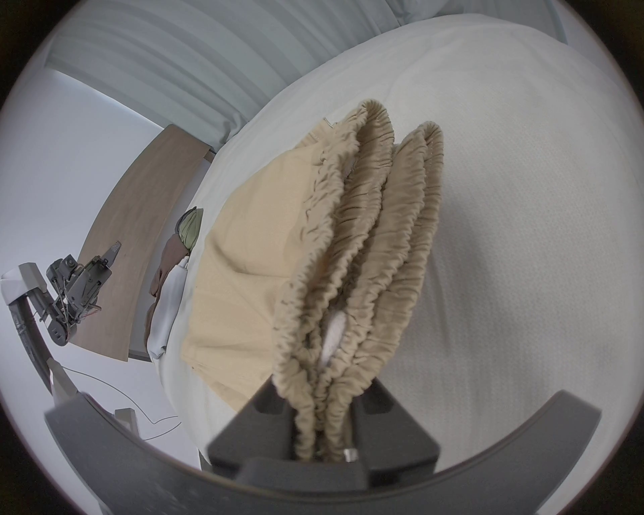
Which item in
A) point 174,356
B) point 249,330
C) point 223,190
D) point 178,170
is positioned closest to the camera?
point 249,330

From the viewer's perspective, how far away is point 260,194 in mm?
156

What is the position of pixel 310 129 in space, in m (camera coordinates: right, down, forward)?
(-0.016, -0.197, 0.230)

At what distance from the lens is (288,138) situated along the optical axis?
0.882ft

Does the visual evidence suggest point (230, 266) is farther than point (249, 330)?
Yes

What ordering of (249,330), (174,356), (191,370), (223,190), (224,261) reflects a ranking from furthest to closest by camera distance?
(223,190), (174,356), (191,370), (224,261), (249,330)

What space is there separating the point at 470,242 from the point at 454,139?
0.256 feet

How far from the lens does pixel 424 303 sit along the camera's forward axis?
78mm

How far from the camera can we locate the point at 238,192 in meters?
0.20

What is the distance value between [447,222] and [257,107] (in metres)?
1.35

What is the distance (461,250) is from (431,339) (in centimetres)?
4.7

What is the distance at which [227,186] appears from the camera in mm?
406

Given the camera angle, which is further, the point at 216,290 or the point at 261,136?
the point at 261,136

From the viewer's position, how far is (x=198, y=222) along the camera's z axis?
46.7 cm

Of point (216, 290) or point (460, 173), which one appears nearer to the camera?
point (460, 173)

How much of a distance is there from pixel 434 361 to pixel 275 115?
68.2cm

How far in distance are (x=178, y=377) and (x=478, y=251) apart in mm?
460

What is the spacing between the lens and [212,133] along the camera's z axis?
95.3 centimetres

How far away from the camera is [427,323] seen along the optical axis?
0.242 feet

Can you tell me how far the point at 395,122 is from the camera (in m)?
0.12

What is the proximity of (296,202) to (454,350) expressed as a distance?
0.440 ft

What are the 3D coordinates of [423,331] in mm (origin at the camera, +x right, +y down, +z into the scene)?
(50, 36, 74)

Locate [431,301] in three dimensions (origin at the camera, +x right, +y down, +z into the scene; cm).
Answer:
(5.5, 2.2, 7.6)
